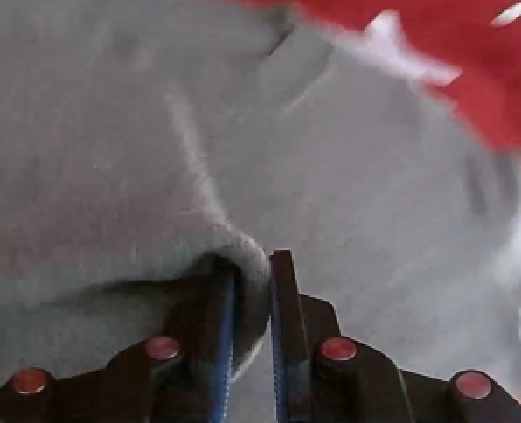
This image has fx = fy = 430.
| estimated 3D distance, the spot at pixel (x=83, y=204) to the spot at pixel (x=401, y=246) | 18.0 centimetres |
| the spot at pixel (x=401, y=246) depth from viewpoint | 24.7 centimetres |
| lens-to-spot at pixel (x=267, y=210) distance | 20.6 centimetres |
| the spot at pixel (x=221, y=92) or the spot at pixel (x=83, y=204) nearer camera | the spot at pixel (x=83, y=204) |
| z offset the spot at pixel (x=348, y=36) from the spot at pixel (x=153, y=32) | 9.8 centimetres |
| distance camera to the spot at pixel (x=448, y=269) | 26.3 centimetres |
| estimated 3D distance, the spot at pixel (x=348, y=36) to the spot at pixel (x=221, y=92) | 14.2 centimetres |
